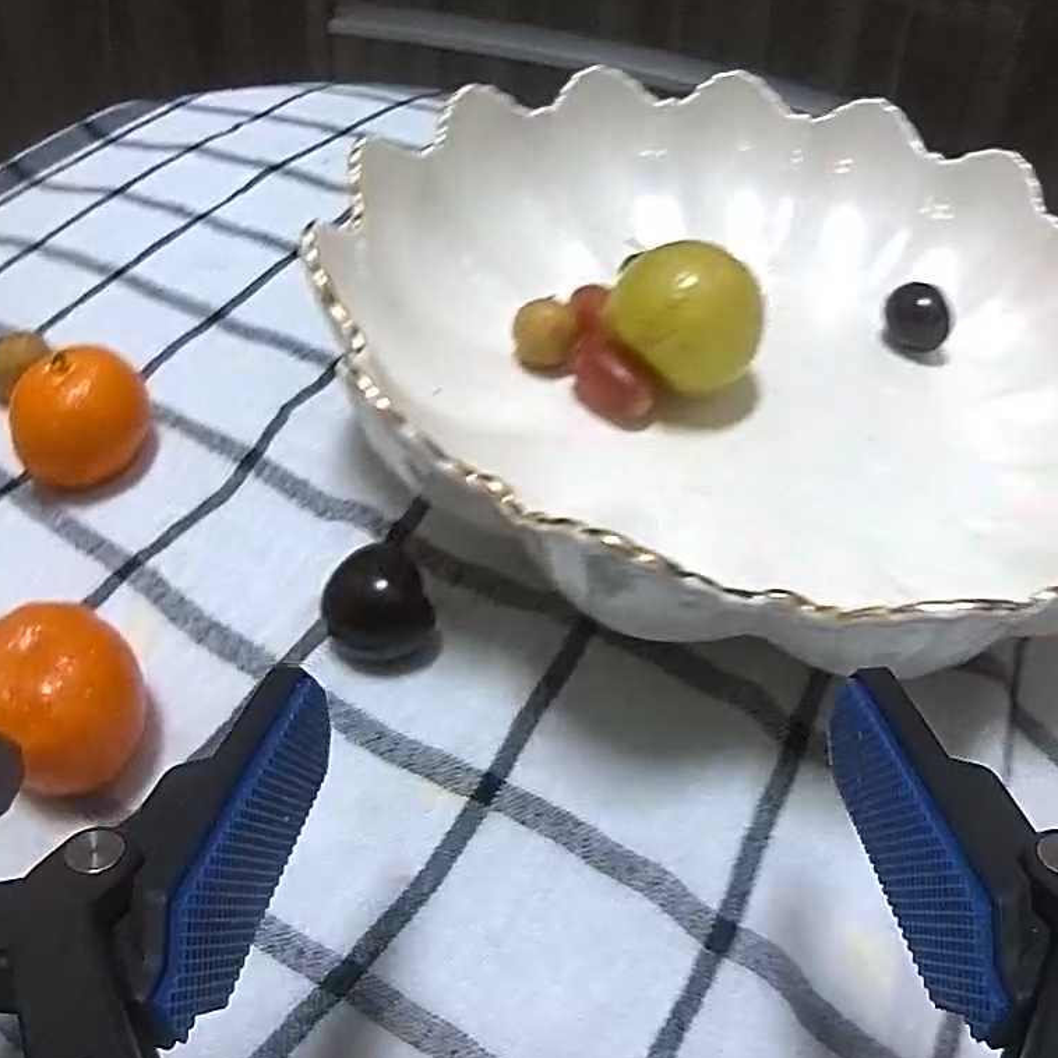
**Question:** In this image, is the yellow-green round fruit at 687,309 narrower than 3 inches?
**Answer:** yep

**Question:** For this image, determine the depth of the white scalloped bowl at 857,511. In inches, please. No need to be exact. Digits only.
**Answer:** 10

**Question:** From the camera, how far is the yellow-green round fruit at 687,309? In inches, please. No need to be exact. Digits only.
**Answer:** 10

